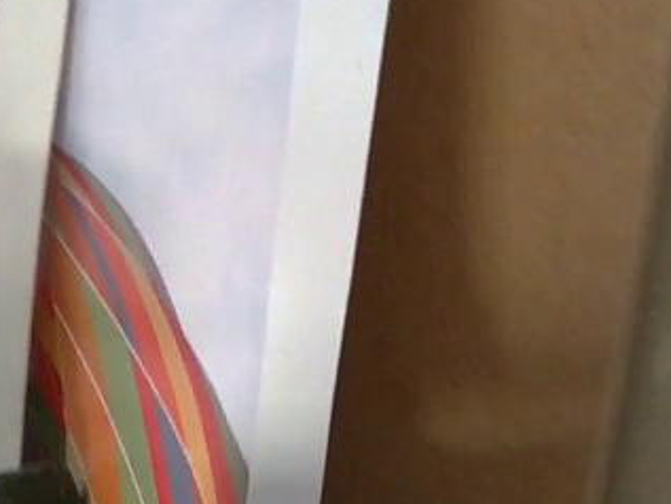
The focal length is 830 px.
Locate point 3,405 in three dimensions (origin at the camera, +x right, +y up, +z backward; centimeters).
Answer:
(-6.6, -3.0, -15.6)

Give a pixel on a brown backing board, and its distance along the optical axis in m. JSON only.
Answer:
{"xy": [523, 240], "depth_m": 0.088}

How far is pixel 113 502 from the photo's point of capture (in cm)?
13.5

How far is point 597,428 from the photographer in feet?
0.27

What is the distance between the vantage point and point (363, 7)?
0.319 ft

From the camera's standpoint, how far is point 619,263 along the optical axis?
8.1 centimetres

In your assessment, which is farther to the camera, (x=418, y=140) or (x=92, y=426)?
(x=92, y=426)

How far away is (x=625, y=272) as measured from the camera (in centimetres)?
8.1

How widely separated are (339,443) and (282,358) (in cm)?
1.3

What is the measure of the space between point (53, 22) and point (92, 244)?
0.04m

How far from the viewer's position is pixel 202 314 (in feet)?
0.39

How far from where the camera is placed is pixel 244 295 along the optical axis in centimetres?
11.1

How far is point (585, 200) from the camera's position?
0.274 feet

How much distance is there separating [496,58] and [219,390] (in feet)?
0.18

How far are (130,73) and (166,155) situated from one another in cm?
1.7

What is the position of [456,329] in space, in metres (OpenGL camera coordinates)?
(0.013, -0.009, -0.093)

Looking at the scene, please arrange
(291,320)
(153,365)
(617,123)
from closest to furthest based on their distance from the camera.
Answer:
(617,123) → (291,320) → (153,365)
